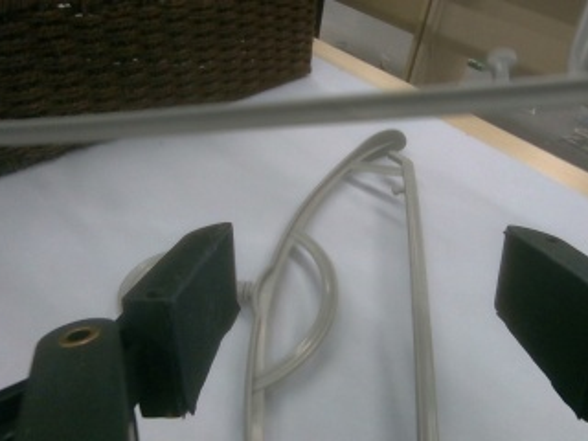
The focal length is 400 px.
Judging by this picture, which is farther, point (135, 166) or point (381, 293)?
point (135, 166)

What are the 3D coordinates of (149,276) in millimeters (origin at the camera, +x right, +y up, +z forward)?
(-27, -11, 78)

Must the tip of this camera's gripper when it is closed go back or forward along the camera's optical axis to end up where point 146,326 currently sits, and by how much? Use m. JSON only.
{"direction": "back", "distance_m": 0.040}

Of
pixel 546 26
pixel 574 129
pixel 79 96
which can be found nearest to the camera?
pixel 79 96

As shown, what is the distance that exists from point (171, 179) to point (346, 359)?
206mm

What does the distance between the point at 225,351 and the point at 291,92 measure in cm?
33.0

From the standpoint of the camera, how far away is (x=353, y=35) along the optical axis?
2137 millimetres

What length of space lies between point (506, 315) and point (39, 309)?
253 mm

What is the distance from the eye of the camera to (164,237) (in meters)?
0.295

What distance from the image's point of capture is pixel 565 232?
0.333 meters

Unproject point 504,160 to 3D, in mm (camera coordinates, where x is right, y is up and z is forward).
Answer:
(226, 64, 409)

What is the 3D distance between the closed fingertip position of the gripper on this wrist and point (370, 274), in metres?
0.180

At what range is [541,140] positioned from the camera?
1.743m

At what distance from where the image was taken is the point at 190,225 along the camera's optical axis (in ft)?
1.005

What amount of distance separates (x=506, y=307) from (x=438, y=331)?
0.167 metres

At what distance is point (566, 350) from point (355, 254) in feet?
0.733

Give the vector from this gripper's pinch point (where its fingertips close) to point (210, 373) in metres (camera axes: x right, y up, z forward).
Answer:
(-0.065, -0.078, 0.115)

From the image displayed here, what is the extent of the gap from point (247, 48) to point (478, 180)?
0.272m

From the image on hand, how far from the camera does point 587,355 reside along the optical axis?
0.224ft

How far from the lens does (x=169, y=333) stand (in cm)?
7.1

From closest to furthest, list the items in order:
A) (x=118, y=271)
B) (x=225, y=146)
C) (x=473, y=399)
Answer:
(x=473, y=399) < (x=118, y=271) < (x=225, y=146)

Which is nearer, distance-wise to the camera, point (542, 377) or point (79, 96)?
point (542, 377)

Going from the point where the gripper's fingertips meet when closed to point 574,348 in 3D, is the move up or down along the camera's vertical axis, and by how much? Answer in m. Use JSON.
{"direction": "down", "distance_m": 0.018}

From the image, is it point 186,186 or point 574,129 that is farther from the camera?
point 574,129

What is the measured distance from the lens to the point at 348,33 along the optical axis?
2154mm

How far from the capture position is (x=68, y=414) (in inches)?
2.01

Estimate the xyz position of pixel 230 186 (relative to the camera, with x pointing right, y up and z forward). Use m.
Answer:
(-0.052, 0.029, 0.342)
